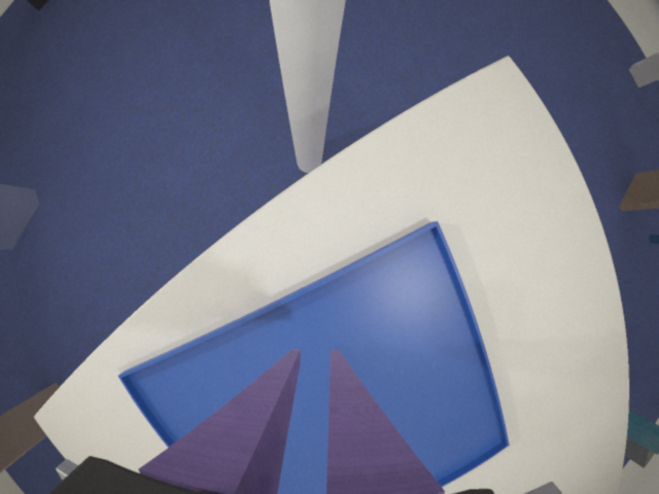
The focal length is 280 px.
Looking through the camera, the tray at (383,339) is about 21.5cm away.
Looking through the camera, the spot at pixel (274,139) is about 99.6cm away.
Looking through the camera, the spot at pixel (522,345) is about 22.8cm away.
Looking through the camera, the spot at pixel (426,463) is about 22.3cm away.
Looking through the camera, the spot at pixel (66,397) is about 19.8cm away.
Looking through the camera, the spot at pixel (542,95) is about 107.1cm away.
